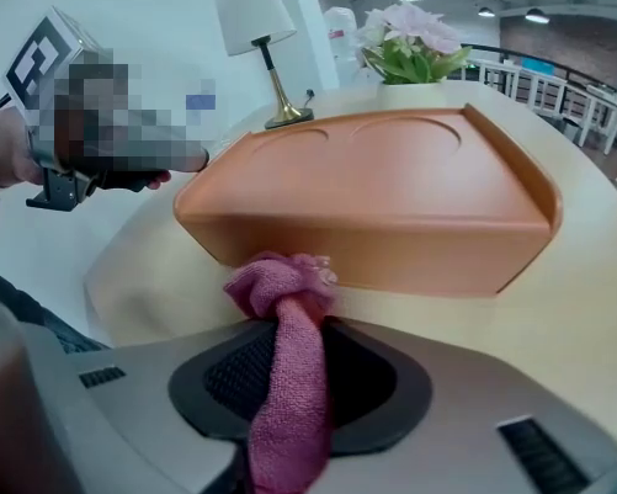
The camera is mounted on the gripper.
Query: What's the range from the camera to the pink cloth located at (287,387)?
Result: 84 mm
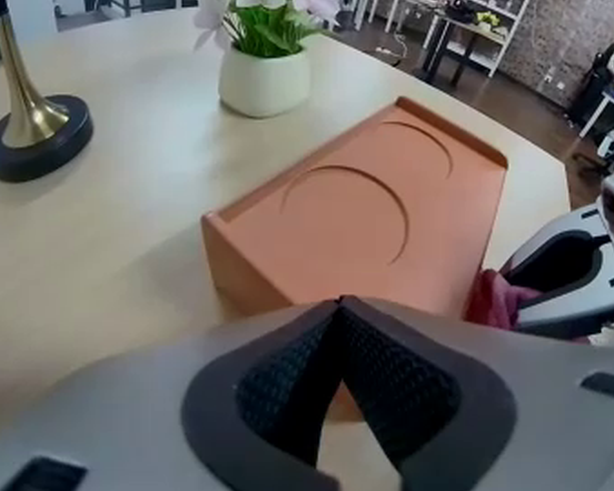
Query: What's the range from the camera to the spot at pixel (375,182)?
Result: 186 mm
